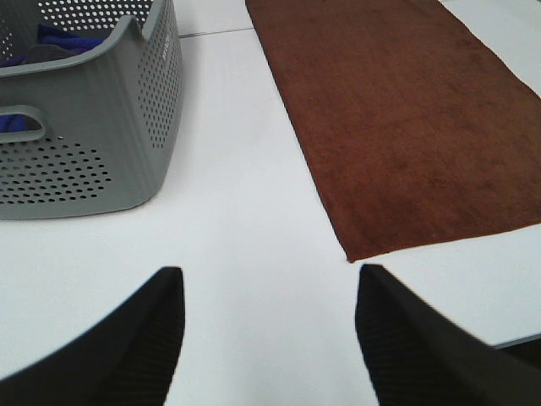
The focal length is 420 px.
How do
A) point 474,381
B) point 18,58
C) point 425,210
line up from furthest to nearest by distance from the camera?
point 18,58 → point 425,210 → point 474,381

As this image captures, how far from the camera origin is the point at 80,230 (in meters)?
0.439

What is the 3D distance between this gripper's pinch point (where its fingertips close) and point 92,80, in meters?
0.266

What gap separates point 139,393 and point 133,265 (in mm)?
346

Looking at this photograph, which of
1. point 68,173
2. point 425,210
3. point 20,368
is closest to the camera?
point 20,368

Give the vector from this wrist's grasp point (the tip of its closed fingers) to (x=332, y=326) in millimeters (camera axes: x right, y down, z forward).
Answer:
(56, 92, 245)

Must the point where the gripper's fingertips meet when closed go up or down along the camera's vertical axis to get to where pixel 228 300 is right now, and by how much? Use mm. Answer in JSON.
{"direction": "down", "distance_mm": 75}

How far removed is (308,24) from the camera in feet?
2.311

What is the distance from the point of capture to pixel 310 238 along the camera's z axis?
0.426 m

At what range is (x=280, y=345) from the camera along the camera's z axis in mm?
356

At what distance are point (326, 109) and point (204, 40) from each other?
257 mm

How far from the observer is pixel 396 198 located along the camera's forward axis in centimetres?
45.7

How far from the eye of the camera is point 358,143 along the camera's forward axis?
20.26 inches

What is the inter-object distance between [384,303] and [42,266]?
0.404 m

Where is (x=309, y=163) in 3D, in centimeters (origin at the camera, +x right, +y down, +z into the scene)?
(4.8, -2.5, 49.4)

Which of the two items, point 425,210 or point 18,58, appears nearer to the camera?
point 425,210

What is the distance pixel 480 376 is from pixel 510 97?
1.952 feet

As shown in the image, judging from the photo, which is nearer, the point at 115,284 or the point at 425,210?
the point at 115,284

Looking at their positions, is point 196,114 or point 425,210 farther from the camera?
point 196,114

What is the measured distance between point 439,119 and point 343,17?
0.281 m

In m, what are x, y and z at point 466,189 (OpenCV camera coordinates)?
(0.218, 0.005, 0.464)

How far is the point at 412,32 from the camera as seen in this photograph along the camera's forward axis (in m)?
0.677

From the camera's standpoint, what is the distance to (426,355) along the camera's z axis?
7.6 cm

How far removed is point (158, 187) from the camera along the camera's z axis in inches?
18.27

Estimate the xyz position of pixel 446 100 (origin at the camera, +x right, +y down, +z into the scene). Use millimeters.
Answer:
(239, -113, 566)

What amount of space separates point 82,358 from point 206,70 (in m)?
0.590

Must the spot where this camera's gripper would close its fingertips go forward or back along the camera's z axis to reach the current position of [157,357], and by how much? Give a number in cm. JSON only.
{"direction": "back", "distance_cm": 2.5}
